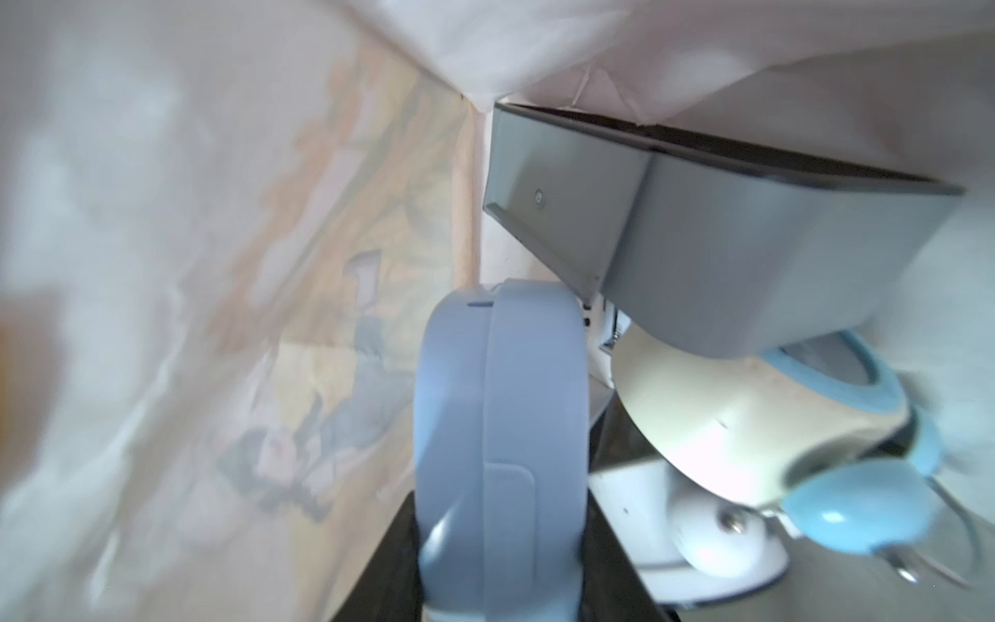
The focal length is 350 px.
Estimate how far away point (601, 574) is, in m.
0.07
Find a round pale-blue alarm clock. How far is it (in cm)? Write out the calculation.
Location: (501, 409)
Edge pixels: (413, 450), (588, 450)
Apparent size = 588 - 413 = 175 px
Actual size ≈ 3.6 cm
Depth = focal length · actual size / apparent size = 350 · 3.6 / 175 = 7.2 cm
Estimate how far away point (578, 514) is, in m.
0.07
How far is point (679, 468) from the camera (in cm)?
11.6
